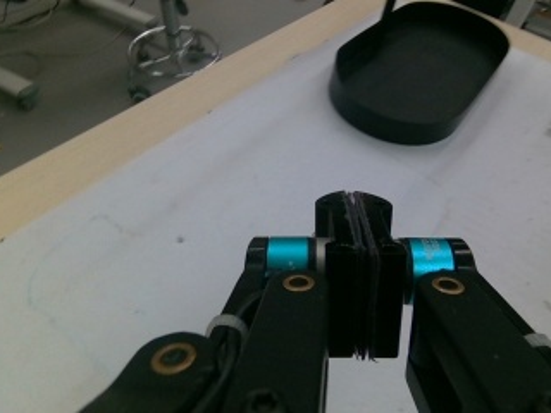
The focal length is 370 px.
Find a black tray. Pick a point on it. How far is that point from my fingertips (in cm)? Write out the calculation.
Where the fingertips would meet: at (347, 227), depth ≈ 11.2 cm
Black tray: at (419, 76), depth ≈ 45.4 cm
Forward = object depth - fingertip depth = 45.4 - 11.2 = 34.2 cm
Right of the fingertips ≈ 12.0 cm
Down from the fingertips ≈ -16.3 cm
Distance = √(forward² + right² + down²) = √(34.2² + 12.0² + (-16.3)²) = 39.7 cm
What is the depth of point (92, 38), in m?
1.51
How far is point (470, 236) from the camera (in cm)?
31.3
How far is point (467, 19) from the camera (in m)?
0.52
